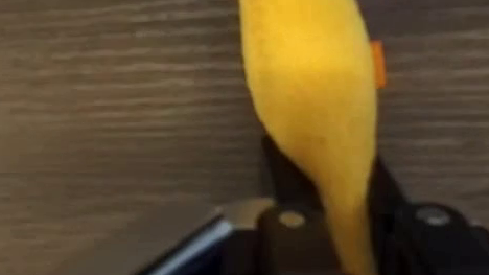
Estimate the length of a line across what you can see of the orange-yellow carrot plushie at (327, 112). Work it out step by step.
Actual size ~ 2.4 cm
Edges: (263, 122), (377, 106)
Apparent size = sqrt((377 - 263)**2 + (122 - 106)**2) = 115 px
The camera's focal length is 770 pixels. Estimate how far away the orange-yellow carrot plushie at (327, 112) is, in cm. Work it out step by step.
Depth = focal length * actual size / apparent size = 770 * 2.4 / 115 = 16.1 cm
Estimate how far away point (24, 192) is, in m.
0.20
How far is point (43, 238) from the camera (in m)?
0.21
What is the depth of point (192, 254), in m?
0.12
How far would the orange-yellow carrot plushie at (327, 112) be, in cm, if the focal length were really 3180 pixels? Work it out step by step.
Depth = focal length * actual size / apparent size = 3180 * 2.4 / 115 = 66.4 cm
